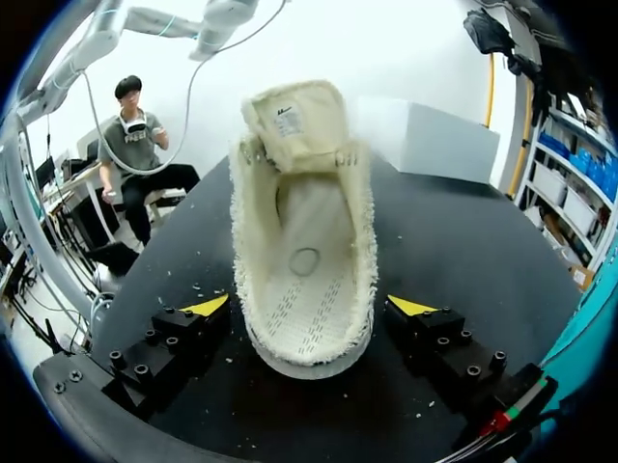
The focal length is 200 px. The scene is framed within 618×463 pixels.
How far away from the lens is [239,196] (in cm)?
11.5

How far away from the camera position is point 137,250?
1.10 metres

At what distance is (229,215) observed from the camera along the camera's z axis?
0.23 meters

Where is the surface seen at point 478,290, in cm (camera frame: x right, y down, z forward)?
(15.9, 5.9, 13.8)

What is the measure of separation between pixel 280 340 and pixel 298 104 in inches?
7.20

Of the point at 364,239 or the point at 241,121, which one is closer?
the point at 364,239

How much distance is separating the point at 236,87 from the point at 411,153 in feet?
4.87

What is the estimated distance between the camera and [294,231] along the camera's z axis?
19.1 centimetres

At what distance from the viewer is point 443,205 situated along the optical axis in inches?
10.34

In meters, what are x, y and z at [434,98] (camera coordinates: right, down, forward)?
(1.011, -1.074, 1.195)

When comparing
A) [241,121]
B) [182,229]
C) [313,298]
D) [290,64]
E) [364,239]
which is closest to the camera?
[364,239]

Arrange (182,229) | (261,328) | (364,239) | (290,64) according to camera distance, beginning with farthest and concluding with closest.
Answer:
(290,64)
(182,229)
(364,239)
(261,328)

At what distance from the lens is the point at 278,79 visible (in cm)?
119.3

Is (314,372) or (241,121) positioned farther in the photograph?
(241,121)

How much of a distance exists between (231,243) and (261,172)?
79 millimetres

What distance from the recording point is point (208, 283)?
14.9 cm

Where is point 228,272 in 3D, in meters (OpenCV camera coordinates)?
(-0.070, 0.037, 0.160)

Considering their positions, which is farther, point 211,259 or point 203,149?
point 203,149

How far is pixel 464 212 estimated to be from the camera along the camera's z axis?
0.825ft

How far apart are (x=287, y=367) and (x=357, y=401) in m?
0.05

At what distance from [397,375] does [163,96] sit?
6.831 ft

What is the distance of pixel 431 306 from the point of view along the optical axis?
0.439 feet

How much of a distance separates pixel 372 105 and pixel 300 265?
497 millimetres
